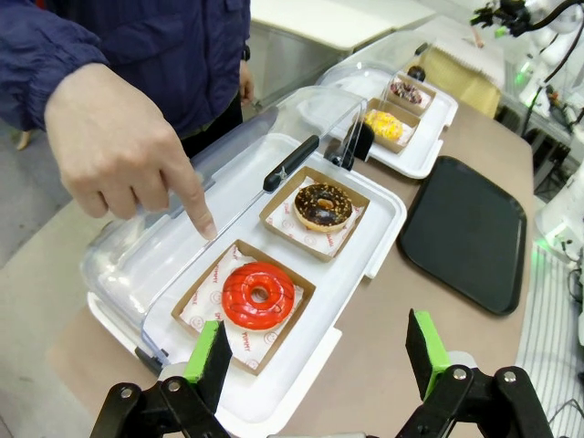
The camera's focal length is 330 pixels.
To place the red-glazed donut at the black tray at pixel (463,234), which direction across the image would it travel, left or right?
Right.
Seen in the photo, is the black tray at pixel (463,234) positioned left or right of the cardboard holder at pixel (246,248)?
Right.
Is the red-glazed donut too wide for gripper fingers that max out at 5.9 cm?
Yes.
